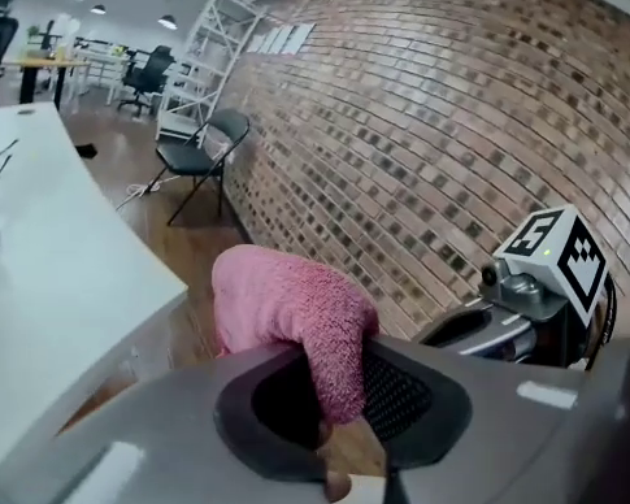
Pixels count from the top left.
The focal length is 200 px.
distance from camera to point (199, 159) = 122 cm
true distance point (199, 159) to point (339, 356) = 158 cm
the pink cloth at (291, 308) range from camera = 7 cm
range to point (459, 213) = 56 cm
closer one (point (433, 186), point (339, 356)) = point (339, 356)
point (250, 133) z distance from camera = 143 cm
